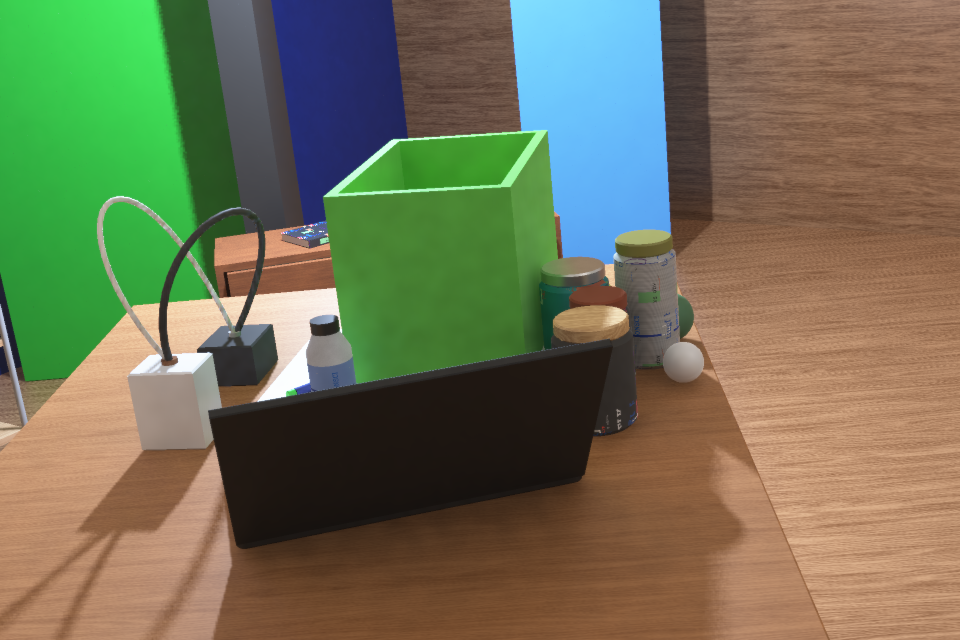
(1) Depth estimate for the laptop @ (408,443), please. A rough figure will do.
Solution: 3 feet.
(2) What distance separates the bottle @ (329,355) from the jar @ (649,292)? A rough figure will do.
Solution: 1 foot.
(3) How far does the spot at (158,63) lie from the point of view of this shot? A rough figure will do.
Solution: 11 feet.
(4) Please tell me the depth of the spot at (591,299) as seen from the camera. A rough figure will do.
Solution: 4 feet.
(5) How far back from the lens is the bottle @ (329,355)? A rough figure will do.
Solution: 4 feet.
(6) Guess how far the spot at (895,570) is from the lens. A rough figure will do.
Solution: 8 feet.
